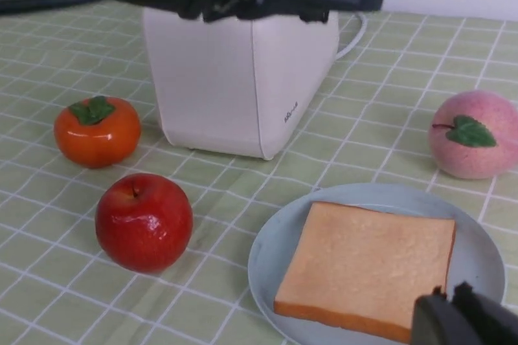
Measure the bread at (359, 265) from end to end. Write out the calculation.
Real span: about 10.8 cm
Edge pixels: (295, 251), (445, 285)
Span in the image = sqrt((445 - 295)^2 + (285 - 251)^2) = 154 px
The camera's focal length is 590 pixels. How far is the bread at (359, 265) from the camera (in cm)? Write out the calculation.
Depth = focal length * real span / span in the image = 590 * 10.8 / 154 = 41.4 cm
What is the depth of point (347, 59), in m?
0.733
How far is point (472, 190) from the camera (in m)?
0.516
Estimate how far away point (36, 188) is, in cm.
62.2
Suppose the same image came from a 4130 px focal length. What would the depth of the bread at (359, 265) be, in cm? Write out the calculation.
Depth = focal length * real span / span in the image = 4130 * 10.8 / 154 = 289.6 cm
